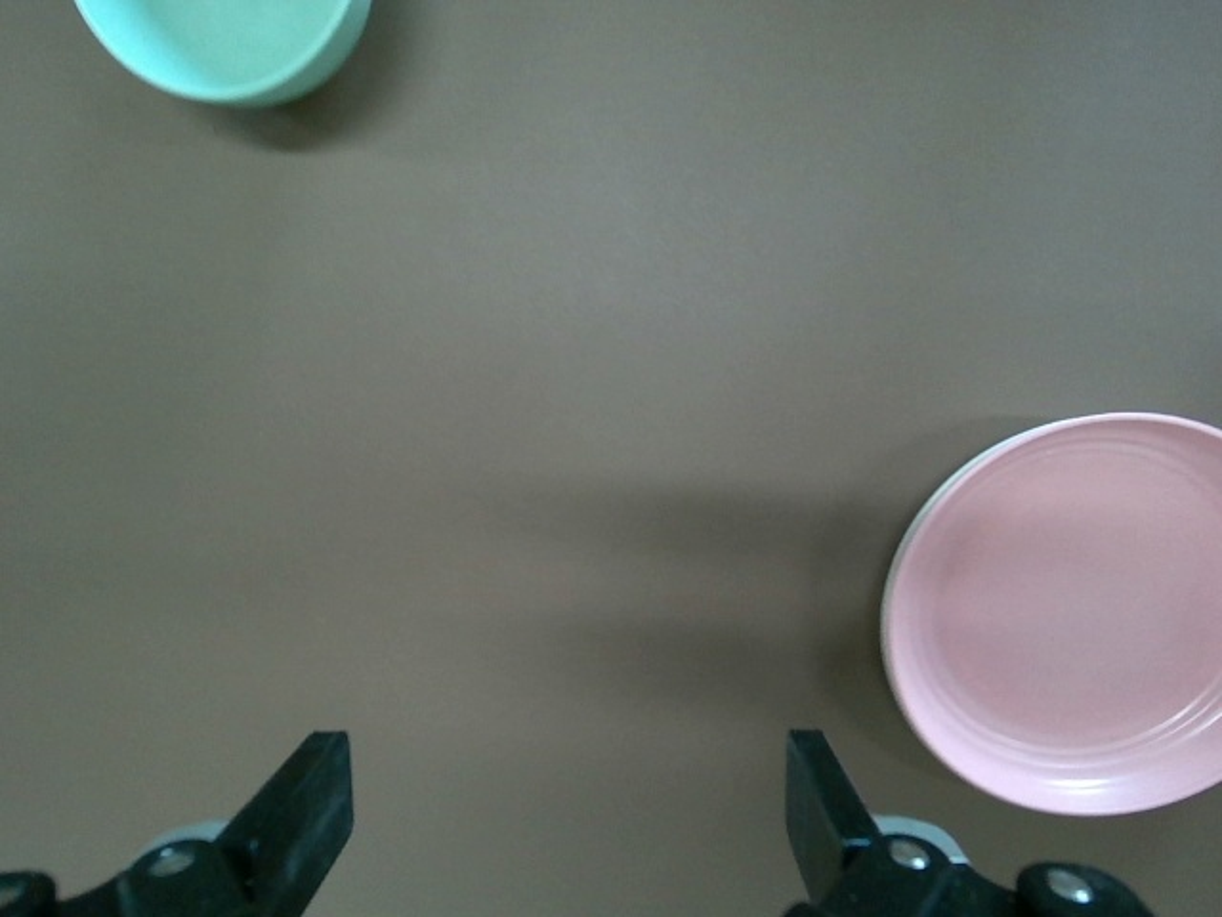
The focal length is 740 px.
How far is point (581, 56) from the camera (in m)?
0.356
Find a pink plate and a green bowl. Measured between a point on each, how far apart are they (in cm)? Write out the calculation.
Pink plate: at (1066, 612), depth: about 36.4 cm
Green bowl: at (231, 41), depth: about 35.6 cm
Gap in the image plane: about 49.6 cm
Depth gap = 36.4 - 35.6 = 0.8 cm
Total distance = sqrt(gap in the image plane^2 + depth gap^2) = sqrt(49.6^2 + 0.8^2) = 49.6 cm
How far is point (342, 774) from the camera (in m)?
0.148
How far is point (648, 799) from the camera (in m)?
0.407
